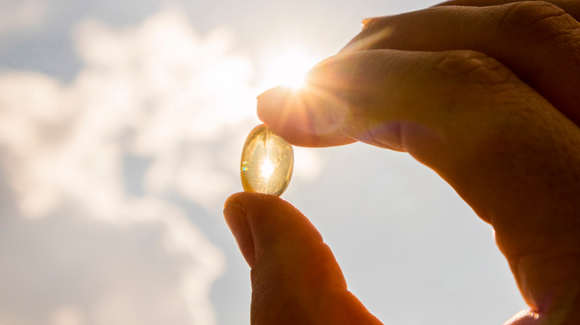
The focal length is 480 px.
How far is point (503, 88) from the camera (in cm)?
5.8
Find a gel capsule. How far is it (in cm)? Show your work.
Pixel: (266, 162)
Endpoints: (264, 125), (268, 194)
Apparent size = sqrt((268 - 264)**2 + (194 - 125)**2) = 69 px
Real size ~ 1.3 cm
Distance = focal length * real size / apparent size = 480 * 1.3 / 69 = 9.0 cm
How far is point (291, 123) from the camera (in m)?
0.08
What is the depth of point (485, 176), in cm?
5.3
